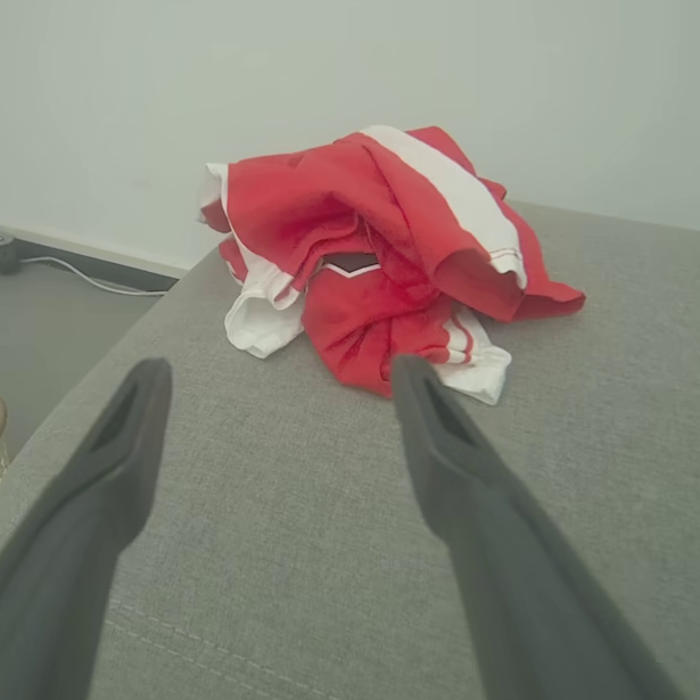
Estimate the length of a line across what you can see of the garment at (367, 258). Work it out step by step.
Physical size ~ 21.4 cm
Opposite edges: (219, 247), (545, 272)
Apparent size = sqrt((545 - 219)**2 + (272 - 247)**2) = 327 px
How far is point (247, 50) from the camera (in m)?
0.769
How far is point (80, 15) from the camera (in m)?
0.833
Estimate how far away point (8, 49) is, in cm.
91.8
